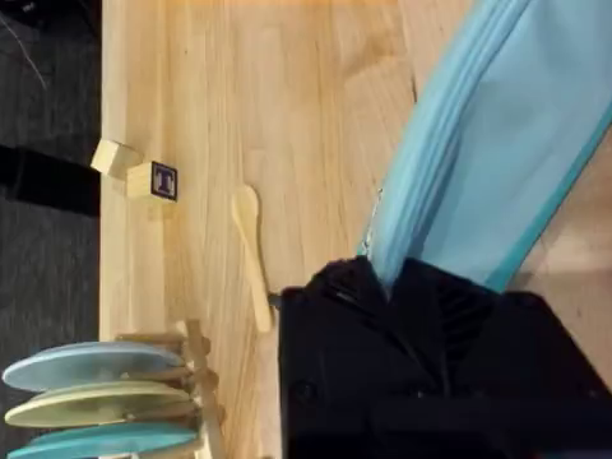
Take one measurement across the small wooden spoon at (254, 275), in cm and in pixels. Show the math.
True size ≈ 11.0 cm
Edge pixels: (242, 185), (262, 332)
Size in the image = √((262 − 242)² + (332 − 185)²) = 148 px
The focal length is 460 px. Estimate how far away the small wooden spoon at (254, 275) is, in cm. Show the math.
Distance = focal length × true size / size in the image = 460 × 11.0 / 148 = 34.2 cm
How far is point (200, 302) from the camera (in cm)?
36.6
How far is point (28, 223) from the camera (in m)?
2.205
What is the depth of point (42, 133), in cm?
225.1
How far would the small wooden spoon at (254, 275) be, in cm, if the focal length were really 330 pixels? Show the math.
Distance = focal length × true size / size in the image = 330 × 11.0 / 148 = 24.5 cm
